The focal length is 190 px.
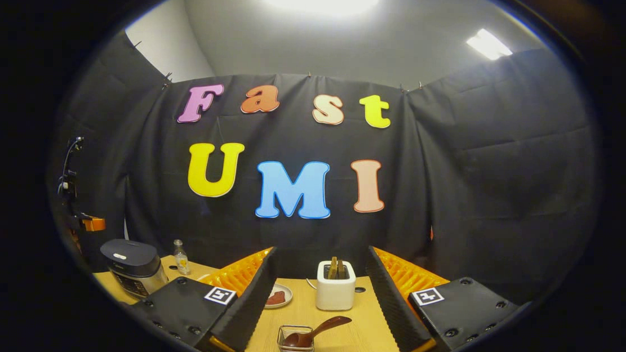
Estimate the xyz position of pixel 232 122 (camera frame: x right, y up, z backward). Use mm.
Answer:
(-473, 352, -937)

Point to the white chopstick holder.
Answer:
[335,291]

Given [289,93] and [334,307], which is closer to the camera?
[334,307]

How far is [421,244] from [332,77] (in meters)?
1.35

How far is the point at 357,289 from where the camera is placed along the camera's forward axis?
610mm

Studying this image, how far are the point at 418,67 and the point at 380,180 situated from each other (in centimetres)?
213.0

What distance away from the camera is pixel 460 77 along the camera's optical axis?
0.65 metres

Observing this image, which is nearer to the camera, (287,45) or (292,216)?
(292,216)

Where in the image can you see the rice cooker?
[131, 262]

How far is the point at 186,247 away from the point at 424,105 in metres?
1.76

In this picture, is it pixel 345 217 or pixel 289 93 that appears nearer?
pixel 345 217

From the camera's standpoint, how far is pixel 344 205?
89.2cm

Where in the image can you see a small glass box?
[294, 351]

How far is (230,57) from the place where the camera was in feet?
6.41

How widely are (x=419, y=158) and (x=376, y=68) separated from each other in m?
1.84

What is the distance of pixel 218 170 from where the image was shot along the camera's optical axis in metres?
0.86

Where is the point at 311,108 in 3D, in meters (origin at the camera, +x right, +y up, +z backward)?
(-0.015, 0.463, -1.016)

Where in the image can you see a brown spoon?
[334,321]

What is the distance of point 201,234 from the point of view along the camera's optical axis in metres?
0.78

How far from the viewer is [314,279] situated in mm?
796

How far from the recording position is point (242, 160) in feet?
2.94
